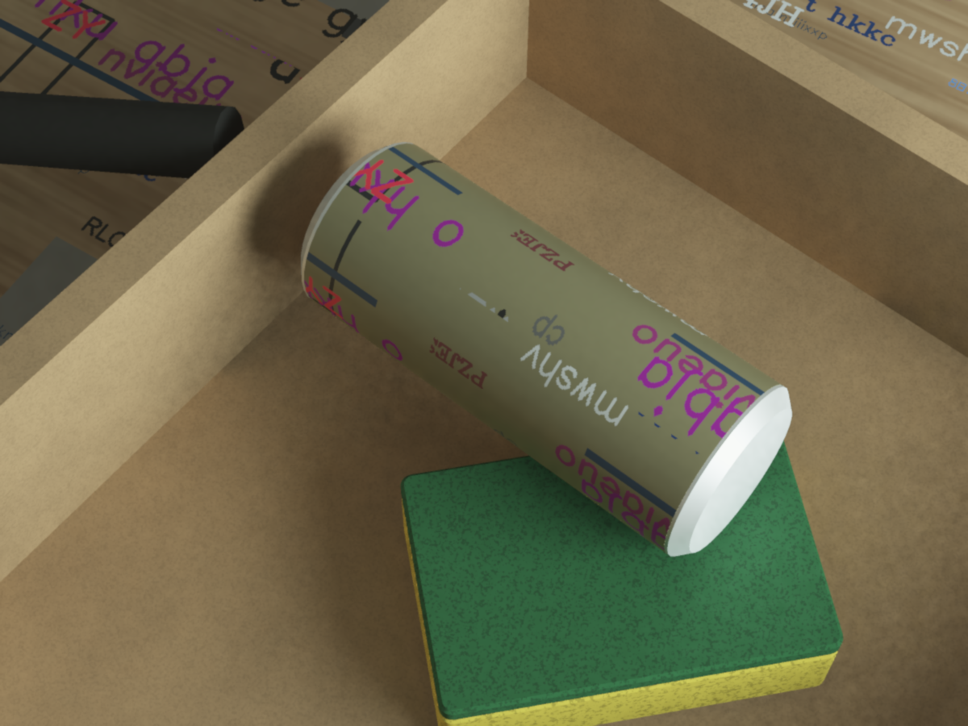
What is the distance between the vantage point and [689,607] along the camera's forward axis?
0.462m

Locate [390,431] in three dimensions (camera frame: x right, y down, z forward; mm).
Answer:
(-28, 21, 524)

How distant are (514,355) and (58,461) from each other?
0.135 metres

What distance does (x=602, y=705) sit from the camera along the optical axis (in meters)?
0.463

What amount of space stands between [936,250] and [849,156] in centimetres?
3.8

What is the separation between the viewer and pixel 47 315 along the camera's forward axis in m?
0.460

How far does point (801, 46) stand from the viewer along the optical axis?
1.665 feet

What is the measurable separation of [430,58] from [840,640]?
0.691 feet

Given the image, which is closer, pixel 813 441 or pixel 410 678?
pixel 410 678

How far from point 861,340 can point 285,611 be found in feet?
0.641

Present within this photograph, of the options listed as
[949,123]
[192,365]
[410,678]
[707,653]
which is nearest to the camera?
[707,653]

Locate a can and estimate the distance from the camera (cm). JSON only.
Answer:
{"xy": [544, 346], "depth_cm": 44.5}

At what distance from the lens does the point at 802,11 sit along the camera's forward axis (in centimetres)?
61.3

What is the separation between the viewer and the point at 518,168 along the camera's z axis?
1.884 ft

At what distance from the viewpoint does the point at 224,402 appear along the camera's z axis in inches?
20.83

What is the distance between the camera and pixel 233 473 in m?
0.517

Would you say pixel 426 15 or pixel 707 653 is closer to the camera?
pixel 707 653

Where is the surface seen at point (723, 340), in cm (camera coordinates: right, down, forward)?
(7.5, -0.7, 54.1)
